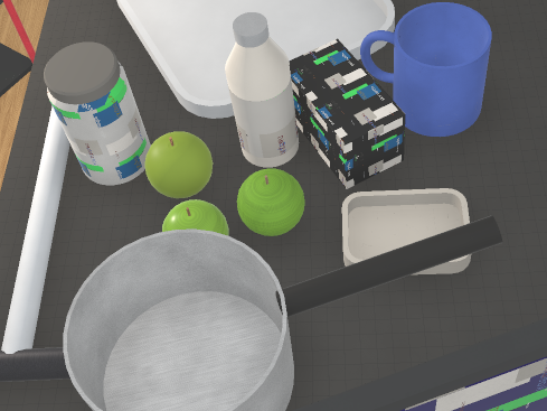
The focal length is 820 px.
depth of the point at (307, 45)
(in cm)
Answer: 90.9 centimeters
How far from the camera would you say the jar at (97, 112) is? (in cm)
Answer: 73.6 centimeters
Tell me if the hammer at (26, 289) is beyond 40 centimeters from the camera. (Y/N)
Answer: Y
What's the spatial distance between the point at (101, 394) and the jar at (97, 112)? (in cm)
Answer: 24.6 centimeters
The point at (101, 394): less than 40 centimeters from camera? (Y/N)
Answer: N
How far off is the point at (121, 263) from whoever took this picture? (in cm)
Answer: 67.0 centimeters
